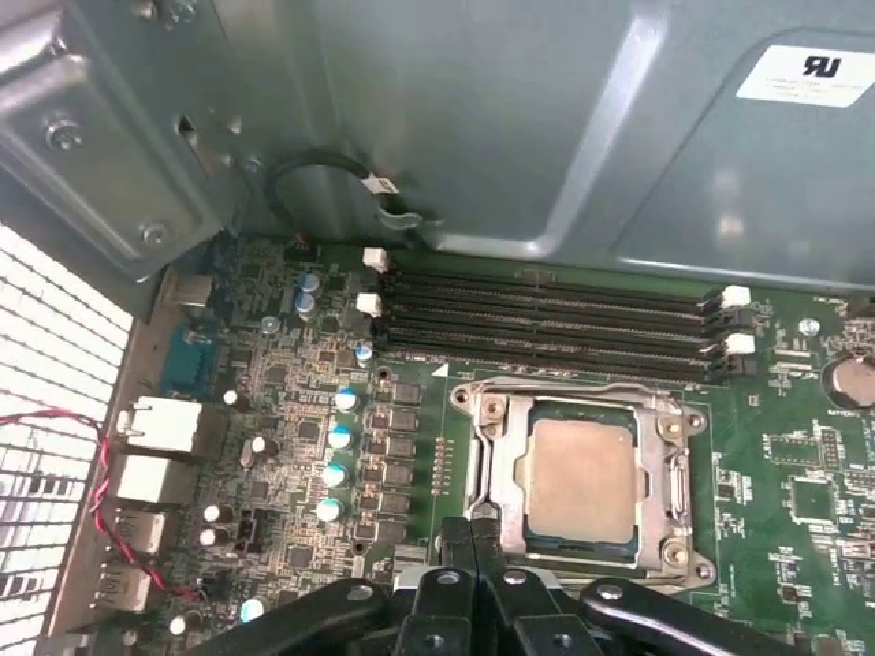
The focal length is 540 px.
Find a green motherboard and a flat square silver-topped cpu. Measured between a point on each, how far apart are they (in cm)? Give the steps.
Green motherboard: pixel (779, 480), depth ≈ 21.0 cm
Flat square silver-topped cpu: pixel (581, 480), depth ≈ 20.0 cm
Gap in the image plane ≈ 8.1 cm
Depth gap = 21.0 - 20.0 = 1.0 cm
Distance = √(gap in the image plane² + depth gap²) = √(8.1² + 1.0²) = 8.2 cm
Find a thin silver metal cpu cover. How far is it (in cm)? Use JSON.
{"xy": [579, 405], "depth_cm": 21.6}
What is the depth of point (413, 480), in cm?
20.6
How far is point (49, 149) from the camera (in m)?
0.12
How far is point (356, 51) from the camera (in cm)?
14.5
